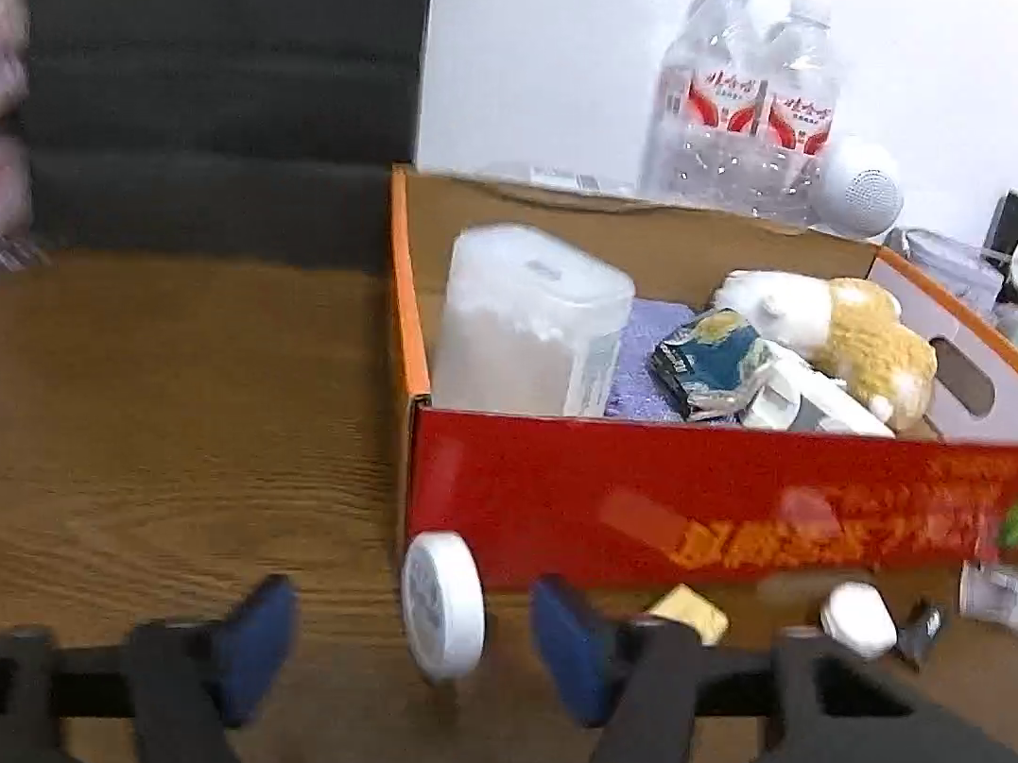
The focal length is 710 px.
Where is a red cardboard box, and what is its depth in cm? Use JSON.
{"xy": [593, 500], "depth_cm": 19.0}
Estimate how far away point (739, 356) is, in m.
0.279
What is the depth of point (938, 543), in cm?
22.2
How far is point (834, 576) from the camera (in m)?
0.225
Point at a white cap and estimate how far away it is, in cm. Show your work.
Pixel: (440, 581)
Opposite edges: (433, 533), (452, 678)
Size in the image = √((452 - 433)² + (678 - 533)²) = 146 px
Actual size ≈ 3.8 cm
Distance = focal length × actual size / size in the image = 710 × 3.8 / 146 = 18.5 cm
